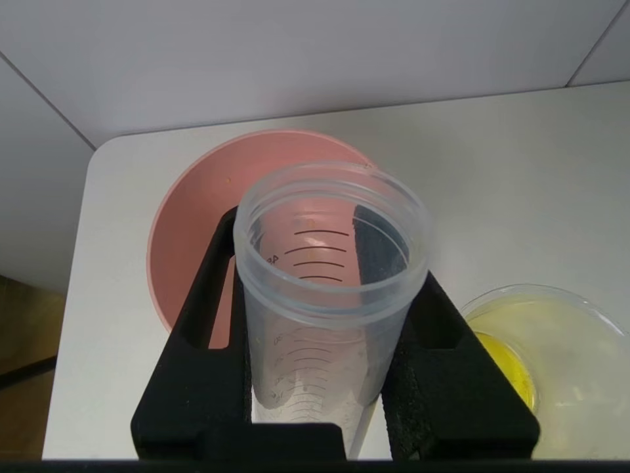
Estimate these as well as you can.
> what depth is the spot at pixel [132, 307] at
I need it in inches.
Depth: 12.1 inches.
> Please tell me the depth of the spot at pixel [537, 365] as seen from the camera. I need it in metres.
Looks like 0.274 metres.
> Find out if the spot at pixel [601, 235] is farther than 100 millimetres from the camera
Yes
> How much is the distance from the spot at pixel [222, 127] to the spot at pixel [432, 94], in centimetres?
Roughly 17.4 centimetres in a straight line.
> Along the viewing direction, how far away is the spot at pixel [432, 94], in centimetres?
Estimated at 34.8 centimetres.
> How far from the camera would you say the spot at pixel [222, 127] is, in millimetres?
I'd estimate 357 millimetres.
